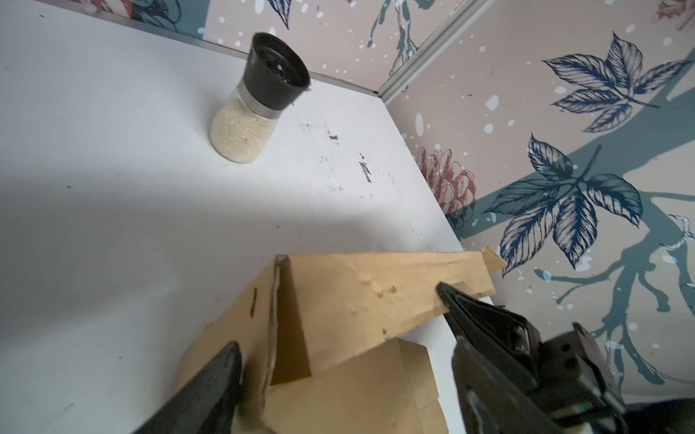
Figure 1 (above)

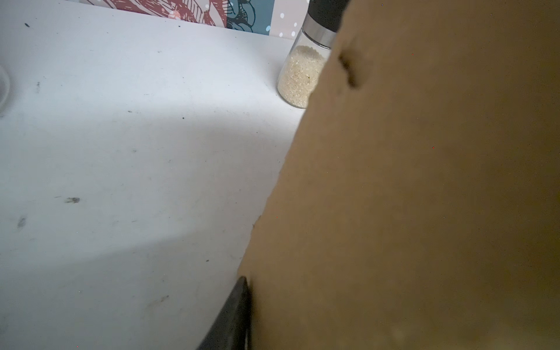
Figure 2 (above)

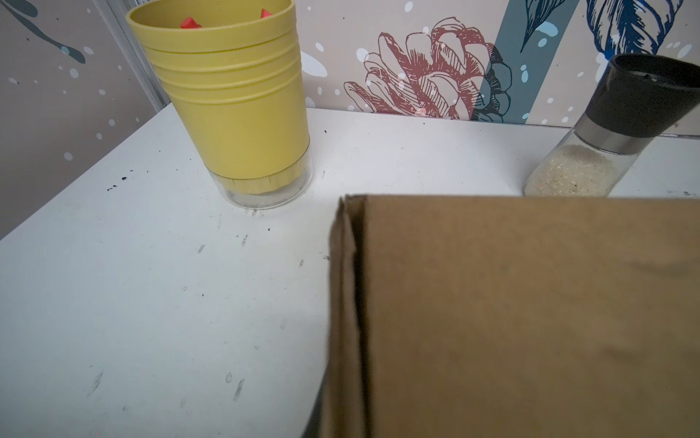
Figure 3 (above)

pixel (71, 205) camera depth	272 millimetres
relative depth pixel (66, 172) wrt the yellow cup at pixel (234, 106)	161 millimetres
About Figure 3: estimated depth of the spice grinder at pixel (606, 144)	202 millimetres
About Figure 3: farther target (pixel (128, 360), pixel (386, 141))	pixel (386, 141)
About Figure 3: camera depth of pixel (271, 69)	178 millimetres
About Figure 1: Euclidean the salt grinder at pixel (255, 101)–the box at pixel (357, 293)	211 millimetres
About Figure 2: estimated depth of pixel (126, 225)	134 millimetres
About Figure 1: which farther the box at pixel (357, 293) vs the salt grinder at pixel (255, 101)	the salt grinder
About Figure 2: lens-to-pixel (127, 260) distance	124 millimetres
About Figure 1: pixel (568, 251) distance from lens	620 millimetres
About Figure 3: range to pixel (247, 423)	154 millimetres
